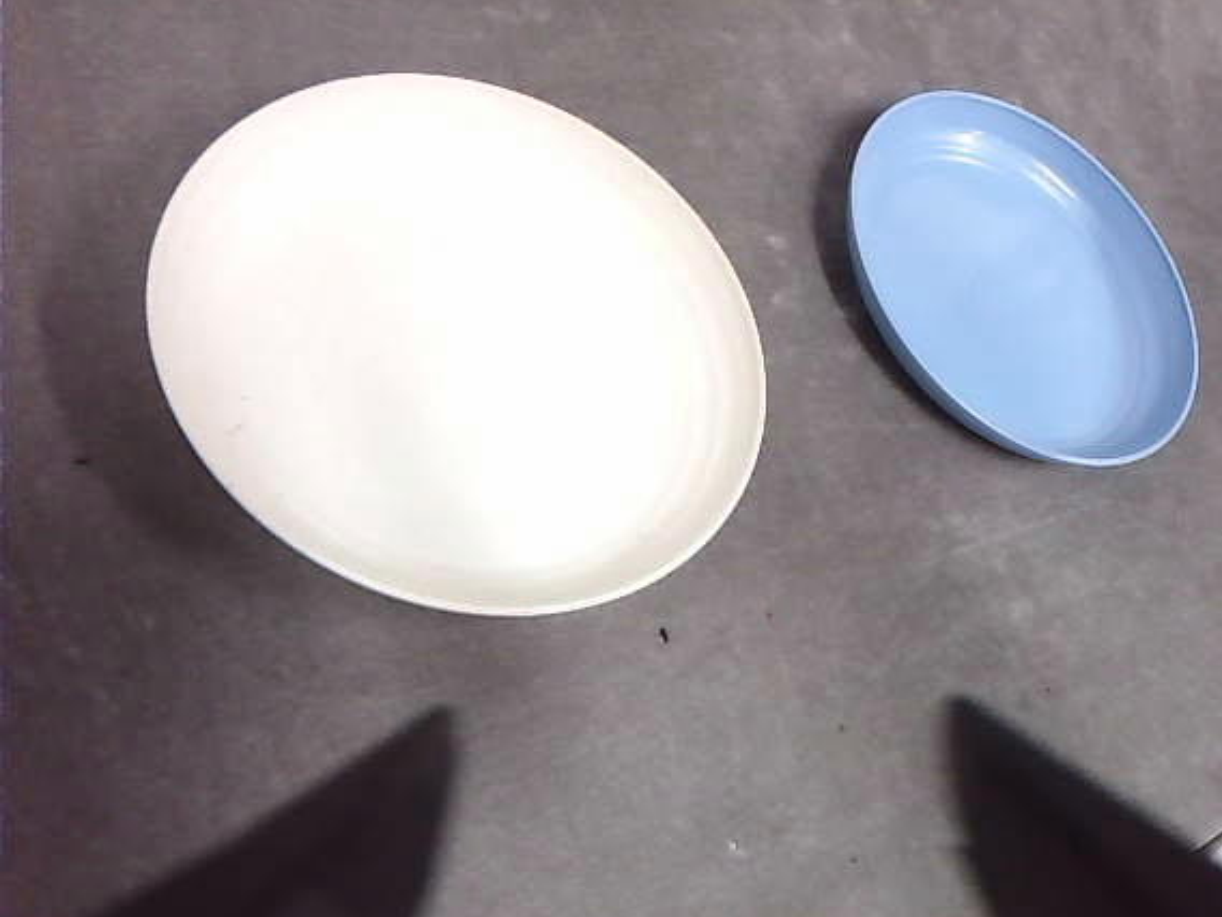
- Check which of the blue plate at column 1020, row 283 and the white plate at column 457, row 343 is farther from the camera. Reply in plain English.
- In terms of distance to the camera, between the blue plate at column 1020, row 283 and the white plate at column 457, row 343 the larger belongs to the blue plate.
- Does a 40 centimeters opening suffice to grasp the white plate at column 457, row 343 across its width?
- yes
- For the log: distance between the white plate at column 457, row 343 and the blue plate at column 1020, row 283? Reply in plain English.
- Straight-line distance, the white plate at column 457, row 343 to the blue plate at column 1020, row 283: 28.6 centimeters.
